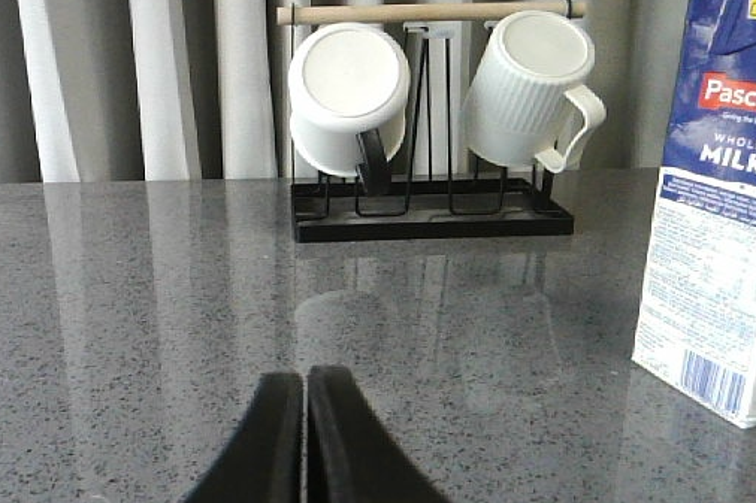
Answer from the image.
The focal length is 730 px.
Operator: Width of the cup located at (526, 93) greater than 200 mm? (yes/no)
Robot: no
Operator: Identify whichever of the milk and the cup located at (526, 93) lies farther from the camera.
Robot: cup
